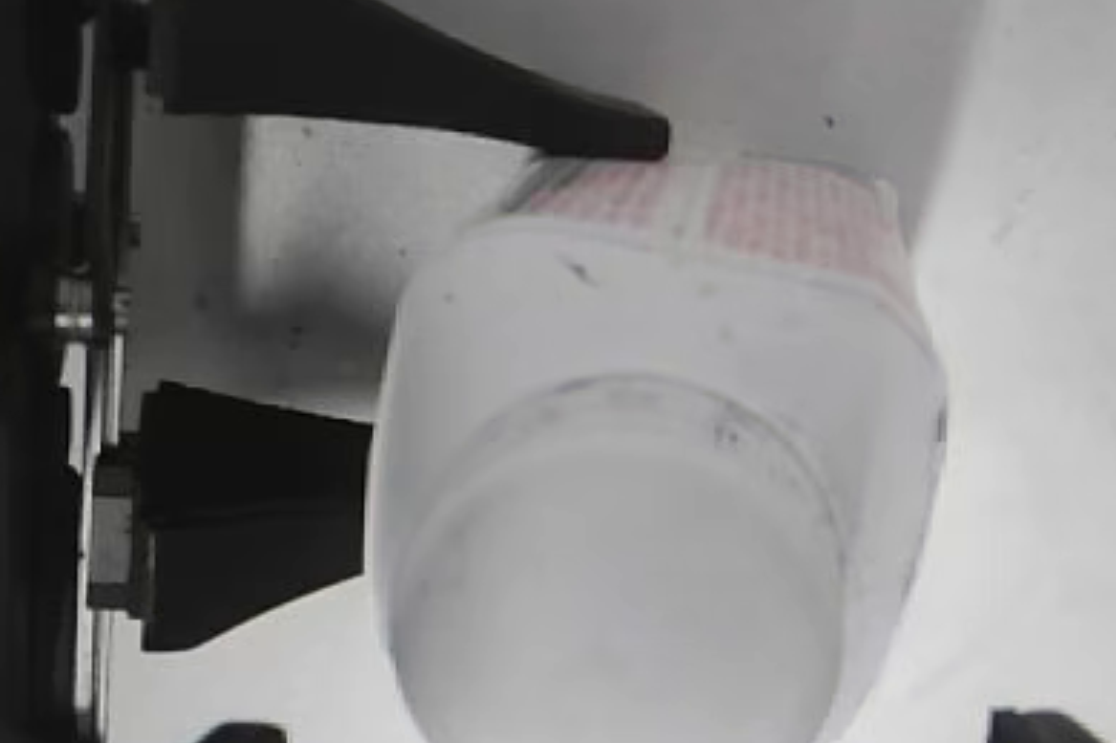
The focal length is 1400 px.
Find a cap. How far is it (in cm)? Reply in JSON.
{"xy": [609, 606], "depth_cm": 11.6}
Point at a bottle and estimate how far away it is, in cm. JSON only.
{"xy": [879, 408], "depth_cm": 13.4}
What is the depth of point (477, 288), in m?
0.135
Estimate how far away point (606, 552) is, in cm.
11.4
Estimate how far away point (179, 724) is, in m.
0.279
